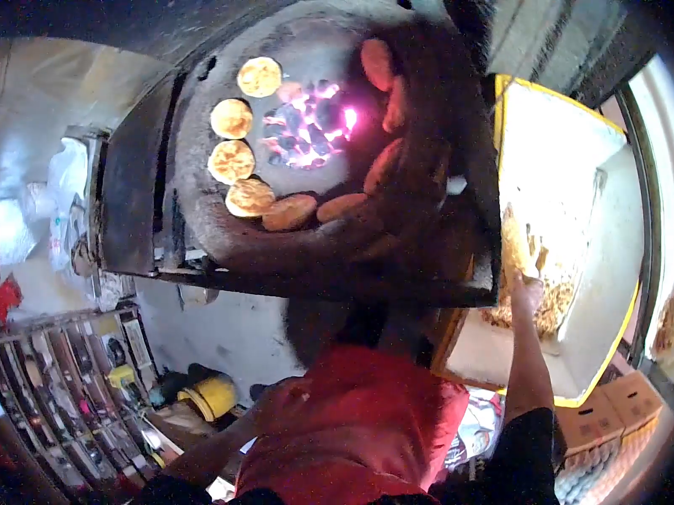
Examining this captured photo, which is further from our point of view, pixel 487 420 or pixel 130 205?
pixel 487 420

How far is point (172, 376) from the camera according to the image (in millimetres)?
1674

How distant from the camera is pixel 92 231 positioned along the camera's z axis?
2.275ft

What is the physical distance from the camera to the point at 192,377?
1.58 meters

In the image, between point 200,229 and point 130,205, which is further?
point 130,205

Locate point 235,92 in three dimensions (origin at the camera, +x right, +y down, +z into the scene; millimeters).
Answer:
(-242, -400, 513)

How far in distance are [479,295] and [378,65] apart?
1.373 ft

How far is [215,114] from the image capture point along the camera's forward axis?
1.571 feet

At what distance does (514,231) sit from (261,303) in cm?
113.0

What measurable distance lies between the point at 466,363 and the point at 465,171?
386 millimetres

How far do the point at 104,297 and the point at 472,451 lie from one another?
8.531 ft

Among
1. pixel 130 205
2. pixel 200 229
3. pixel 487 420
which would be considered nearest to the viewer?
pixel 200 229

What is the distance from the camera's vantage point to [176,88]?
1.602 feet

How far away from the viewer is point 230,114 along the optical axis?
0.49 metres

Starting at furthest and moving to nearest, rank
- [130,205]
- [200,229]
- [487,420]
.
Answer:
[487,420], [130,205], [200,229]

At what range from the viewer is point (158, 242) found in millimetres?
496

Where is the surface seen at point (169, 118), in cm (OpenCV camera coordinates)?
(-41.9, -34.6, 49.0)

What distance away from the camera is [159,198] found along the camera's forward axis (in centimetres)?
49.2

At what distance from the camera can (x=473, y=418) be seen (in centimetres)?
74.4

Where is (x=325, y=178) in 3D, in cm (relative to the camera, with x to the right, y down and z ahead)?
(-2.1, -14.7, 49.6)

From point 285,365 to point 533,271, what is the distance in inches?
49.56

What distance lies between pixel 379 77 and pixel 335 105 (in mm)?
108
